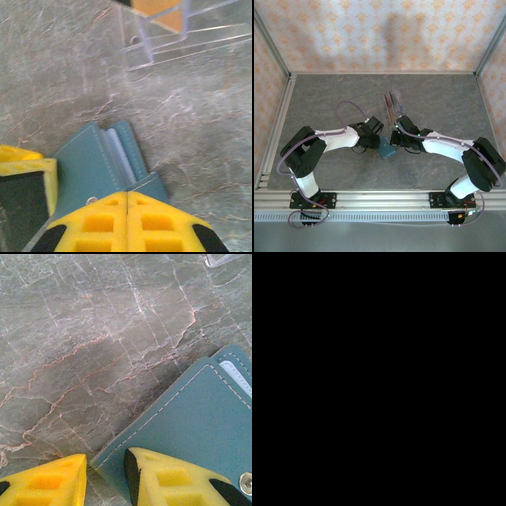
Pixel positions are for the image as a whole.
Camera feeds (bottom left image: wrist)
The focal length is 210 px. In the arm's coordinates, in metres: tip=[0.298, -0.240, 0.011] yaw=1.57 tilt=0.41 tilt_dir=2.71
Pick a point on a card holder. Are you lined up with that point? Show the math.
Card holder: at (202, 427)
Spot straight below the gripper: (108, 456)
Gap right in the image ≈ 0.040 m
Gap up in the image ≈ 0.013 m
Image right, in the arm's axes = (cos(yaw), sin(yaw)) = (cos(1.57), sin(1.57)) = (0.001, 1.000)
Image up, in the arm's axes = (-sin(yaw), cos(yaw)) = (-1.000, 0.001)
Move = gap right × image right + gap up × image up = 0.040 × (0.001, 1.000) + 0.013 × (-1.000, 0.001) = (-0.013, 0.040) m
New position = tip + move = (0.298, -0.240) + (-0.013, 0.040) = (0.285, -0.200) m
Length of the move = √((-0.013)² + 0.040²) = 0.042 m
Lined up (within 0.02 m)? 0.042 ≥ 0.02, so no
